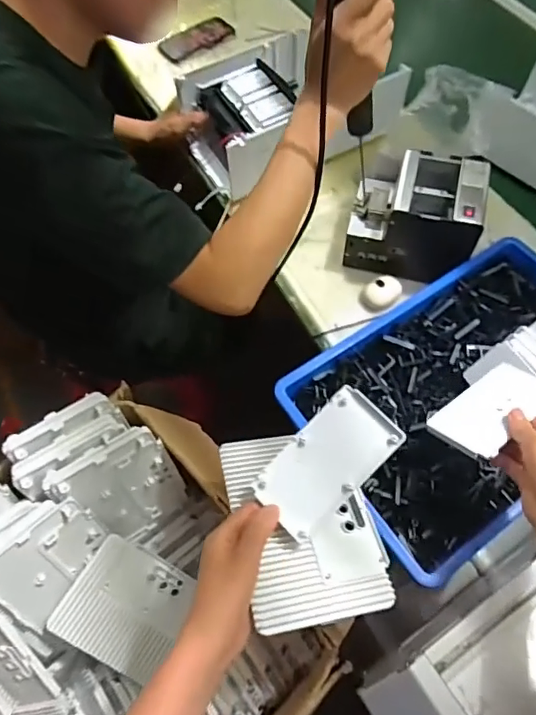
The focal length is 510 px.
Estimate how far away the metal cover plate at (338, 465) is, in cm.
47.0
